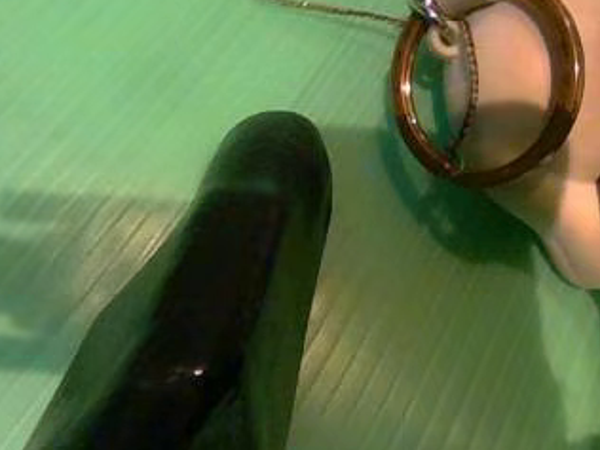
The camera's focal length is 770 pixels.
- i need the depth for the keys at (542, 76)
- 9.0 centimetres.
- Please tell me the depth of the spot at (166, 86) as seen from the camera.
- 11.6 centimetres.
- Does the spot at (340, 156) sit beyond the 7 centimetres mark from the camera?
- Yes.
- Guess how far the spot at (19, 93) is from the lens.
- 11.3 centimetres.
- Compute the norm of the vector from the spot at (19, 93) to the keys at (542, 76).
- 7.2 centimetres.
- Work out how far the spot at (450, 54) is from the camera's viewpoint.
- 9.8 centimetres.
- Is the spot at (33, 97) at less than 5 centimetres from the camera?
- No.
